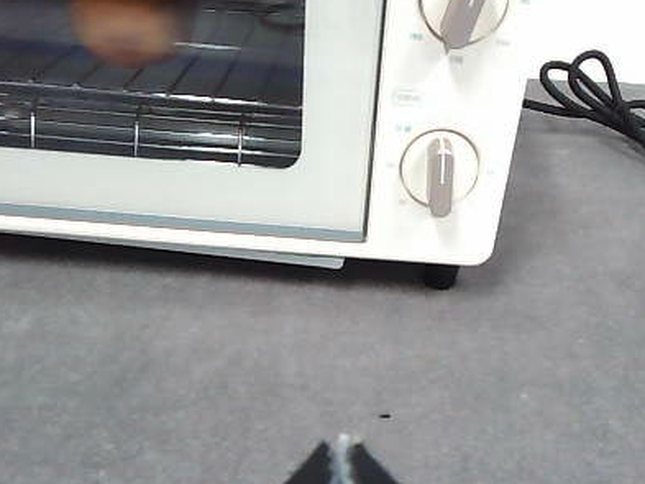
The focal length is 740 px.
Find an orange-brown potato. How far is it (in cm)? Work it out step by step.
Position in the image: (133, 5)
Endpoints: (71, 8), (192, 18)
Size in pixels = sqrt((192 - 71)^2 + (18 - 8)^2) = 121 px
Physical size: about 5.2 cm
Depth = focal length * physical size / size in pixels = 740 * 5.2 / 121 = 31.8 cm
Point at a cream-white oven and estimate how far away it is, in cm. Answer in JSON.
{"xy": [288, 92], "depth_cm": 33.5}
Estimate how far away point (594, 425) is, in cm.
32.6
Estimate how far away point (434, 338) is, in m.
0.370
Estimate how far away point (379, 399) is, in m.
0.330
